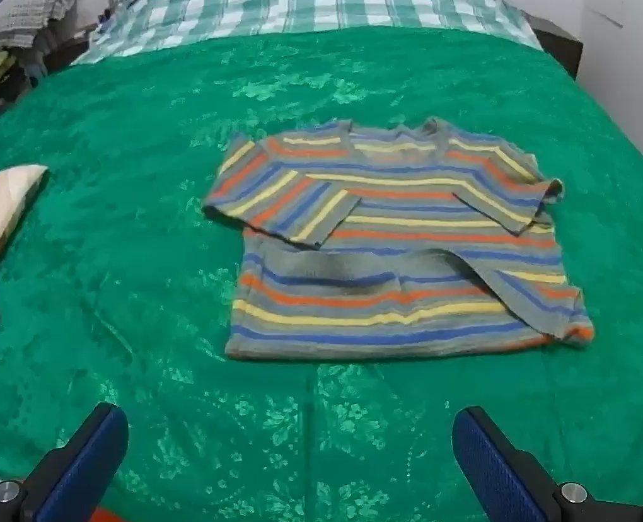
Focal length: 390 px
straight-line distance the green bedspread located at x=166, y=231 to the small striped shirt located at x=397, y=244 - 279 mm.
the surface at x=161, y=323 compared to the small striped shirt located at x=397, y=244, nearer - The surface at x=161, y=323.
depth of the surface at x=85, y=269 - 420 mm.
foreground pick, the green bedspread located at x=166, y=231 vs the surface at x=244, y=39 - The green bedspread located at x=166, y=231.
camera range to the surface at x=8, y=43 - 1321 mm.
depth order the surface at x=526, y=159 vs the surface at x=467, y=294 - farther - The surface at x=526, y=159.
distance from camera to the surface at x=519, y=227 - 442 mm.
